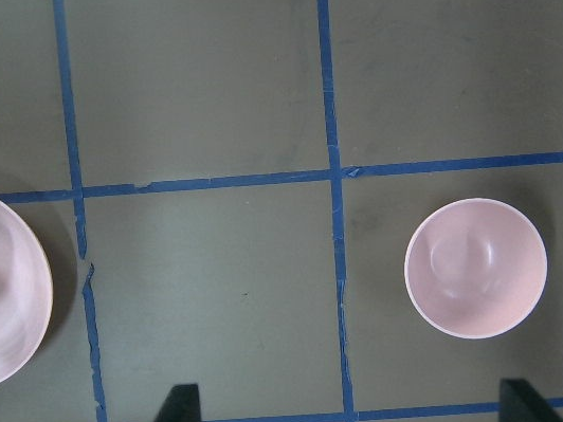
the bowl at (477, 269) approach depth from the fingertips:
12 in
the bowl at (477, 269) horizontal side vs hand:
right
